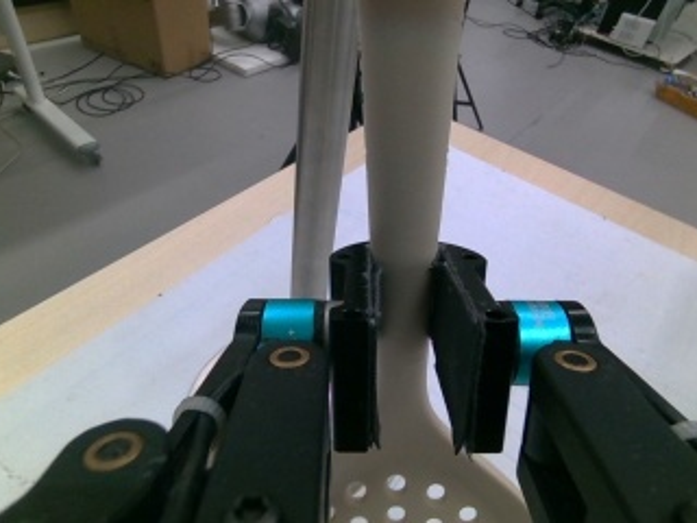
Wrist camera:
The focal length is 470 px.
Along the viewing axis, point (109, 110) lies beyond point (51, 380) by 146 cm.
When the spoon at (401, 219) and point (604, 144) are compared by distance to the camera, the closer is the spoon at (401, 219).
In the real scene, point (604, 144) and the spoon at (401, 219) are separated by 235 cm, point to point.
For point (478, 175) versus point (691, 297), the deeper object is point (478, 175).
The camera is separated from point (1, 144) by 155 cm.
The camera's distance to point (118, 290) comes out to 38 cm.
